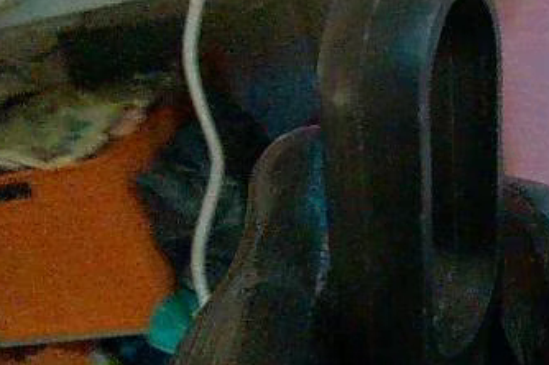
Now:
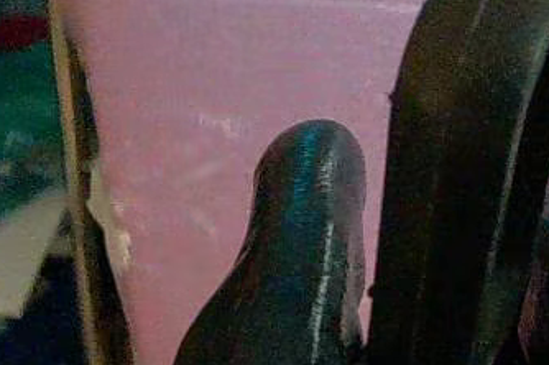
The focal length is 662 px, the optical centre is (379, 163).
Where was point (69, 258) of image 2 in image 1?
hidden
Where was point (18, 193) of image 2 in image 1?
hidden
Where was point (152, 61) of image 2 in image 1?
out of view
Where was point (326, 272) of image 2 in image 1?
on the gripper
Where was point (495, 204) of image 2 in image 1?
on the gripper
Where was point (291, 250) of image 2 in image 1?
on the gripper
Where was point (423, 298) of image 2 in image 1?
on the gripper
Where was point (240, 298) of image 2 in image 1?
on the gripper
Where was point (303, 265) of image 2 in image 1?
on the gripper
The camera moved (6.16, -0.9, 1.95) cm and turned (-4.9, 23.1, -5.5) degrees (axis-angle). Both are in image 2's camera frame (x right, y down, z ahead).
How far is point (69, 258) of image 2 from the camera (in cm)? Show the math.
Same point in image 1: hidden, so can't triangulate
Depth by eye ≈ 62.8 cm
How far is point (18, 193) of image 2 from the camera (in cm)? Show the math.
Same point in image 1: hidden, so can't triangulate
Depth by eye ≈ 60.1 cm
